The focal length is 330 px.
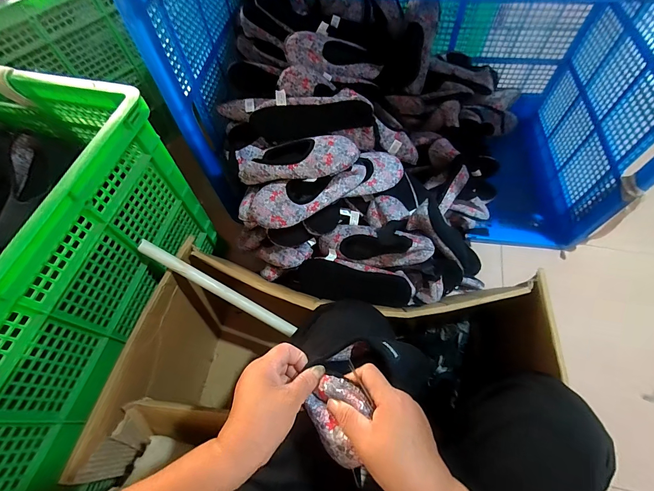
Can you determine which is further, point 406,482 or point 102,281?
point 102,281

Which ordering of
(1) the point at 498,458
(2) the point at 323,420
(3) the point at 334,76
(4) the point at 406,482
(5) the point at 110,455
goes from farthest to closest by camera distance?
(3) the point at 334,76 → (5) the point at 110,455 → (1) the point at 498,458 → (2) the point at 323,420 → (4) the point at 406,482

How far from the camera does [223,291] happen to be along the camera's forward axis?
67.5cm

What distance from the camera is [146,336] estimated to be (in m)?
0.619

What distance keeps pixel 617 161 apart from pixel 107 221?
1.122 m

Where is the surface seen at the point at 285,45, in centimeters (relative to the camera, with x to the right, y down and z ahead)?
(-9.6, -46.5, 75.6)

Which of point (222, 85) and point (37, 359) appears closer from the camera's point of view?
point (37, 359)

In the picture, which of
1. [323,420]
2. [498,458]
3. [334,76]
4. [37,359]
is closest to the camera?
[323,420]

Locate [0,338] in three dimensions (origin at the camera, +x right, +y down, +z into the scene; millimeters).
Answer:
(-425, 121, 423)

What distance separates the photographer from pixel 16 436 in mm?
472

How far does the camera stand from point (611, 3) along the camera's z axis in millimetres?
862

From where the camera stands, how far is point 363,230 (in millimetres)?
709

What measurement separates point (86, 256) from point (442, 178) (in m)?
0.797

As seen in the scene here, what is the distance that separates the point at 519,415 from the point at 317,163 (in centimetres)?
49.9

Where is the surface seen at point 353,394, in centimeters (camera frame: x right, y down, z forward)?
(2.7, 15.1, 32.9)

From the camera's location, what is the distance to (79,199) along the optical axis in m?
0.490

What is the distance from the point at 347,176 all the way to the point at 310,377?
0.456 m

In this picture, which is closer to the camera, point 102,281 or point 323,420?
point 323,420

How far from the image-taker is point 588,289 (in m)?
1.323

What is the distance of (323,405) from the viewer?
34.6 centimetres

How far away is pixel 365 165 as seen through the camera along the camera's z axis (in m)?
0.723

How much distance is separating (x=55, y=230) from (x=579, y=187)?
122.3 cm

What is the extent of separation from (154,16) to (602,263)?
1.652 m
